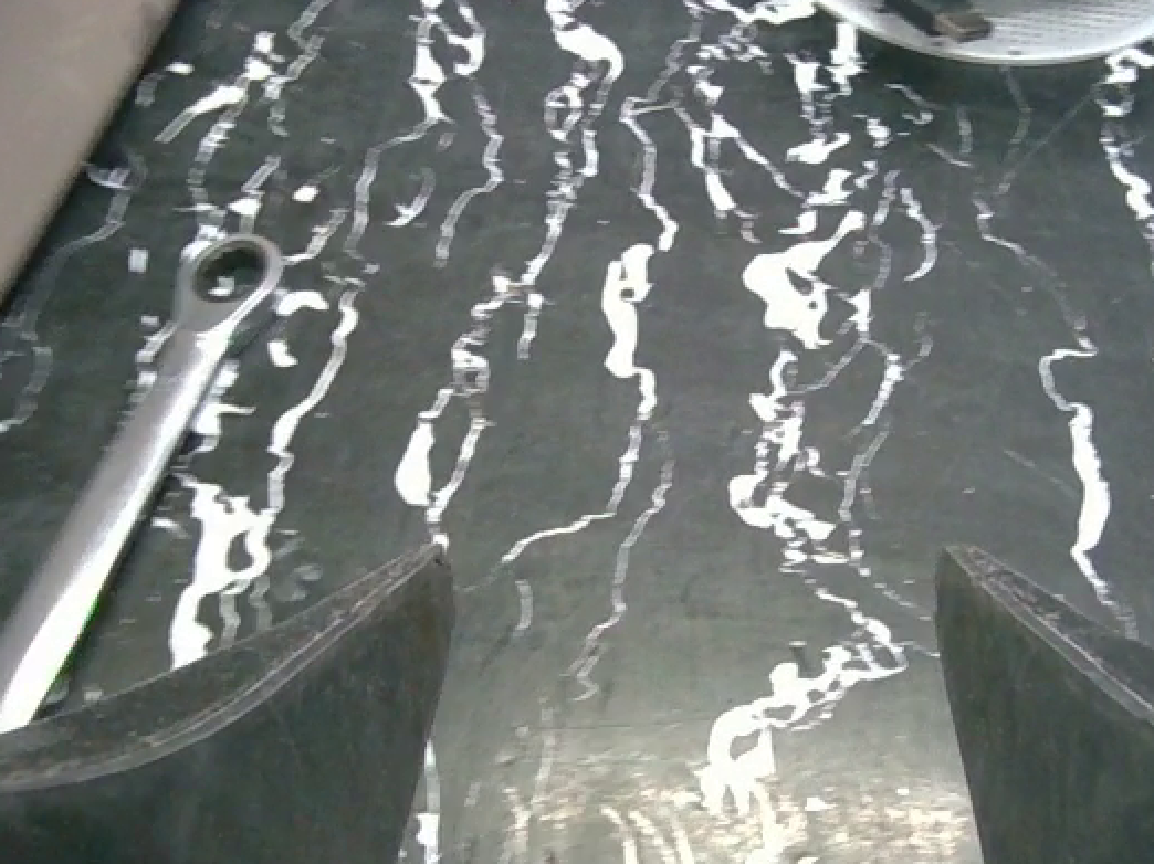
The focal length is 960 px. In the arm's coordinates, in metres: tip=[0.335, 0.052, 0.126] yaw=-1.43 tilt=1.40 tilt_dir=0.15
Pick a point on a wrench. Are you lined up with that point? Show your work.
Wrench: pixel (222, 308)
Going straight down, the gripper lands at: (705, 738)
Error right in the image ≈ -0.152 m
Error up in the image ≈ 0.134 m
Image right, in the arm's axes = (cos(yaw), sin(yaw)) = (cos(-1.43), sin(-1.43)) = (0.140, -0.990)
Image up, in the arm's axes = (-sin(yaw), cos(yaw)) = (0.990, 0.140)
Move = error right × image right + error up × image up = -0.152 × (0.140, -0.990) + 0.134 × (0.990, 0.140) = (0.111, 0.169) m
Target = tip + move = (0.335, 0.052) + (0.111, 0.169) = (0.446, 0.221) m
Distance to move = √(0.111² + 0.169²) = 0.202 m
Lined up (within 0.02 m)? 0.202 ≥ 0.02, so no
